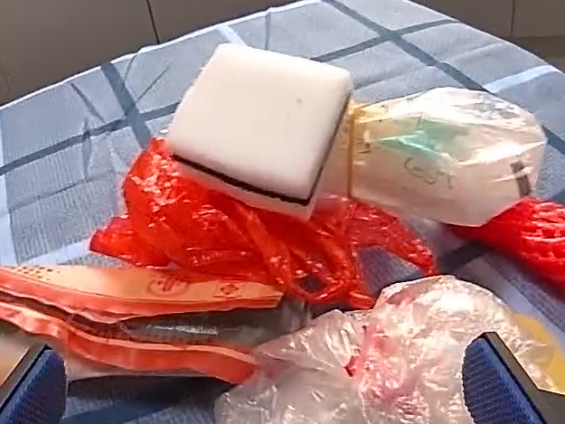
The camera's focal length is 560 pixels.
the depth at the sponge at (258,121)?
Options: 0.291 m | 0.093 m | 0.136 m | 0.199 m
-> 0.199 m
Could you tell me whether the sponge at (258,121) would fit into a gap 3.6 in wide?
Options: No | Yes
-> Yes
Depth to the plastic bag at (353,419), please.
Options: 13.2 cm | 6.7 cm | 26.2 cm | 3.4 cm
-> 13.2 cm
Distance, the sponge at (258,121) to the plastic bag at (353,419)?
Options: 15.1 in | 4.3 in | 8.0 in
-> 4.3 in
